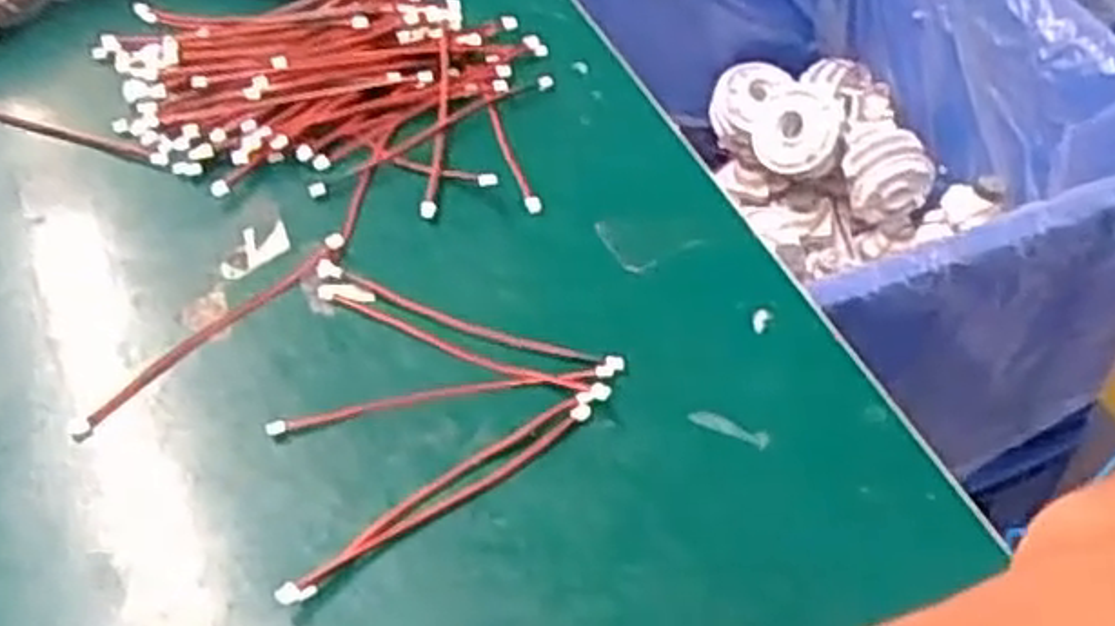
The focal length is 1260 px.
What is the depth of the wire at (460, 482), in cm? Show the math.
Edges: (274, 599), (611, 391)
Actual span ≈ 11.6 cm
Apparent span = √((611 − 274)² + (599 − 391)²) = 396 px
Depth = focal length × actual span ÷ apparent span = 1260 × 11.6 ÷ 396 = 36.9 cm
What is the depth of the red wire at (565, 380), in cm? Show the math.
Edges: (267, 436), (620, 374)
Actual span ≈ 11.2 cm
Apparent span = √((620 − 267)² + (436 − 374)²) = 358 px
Depth = focal length × actual span ÷ apparent span = 1260 × 11.2 ÷ 358 = 39.4 cm
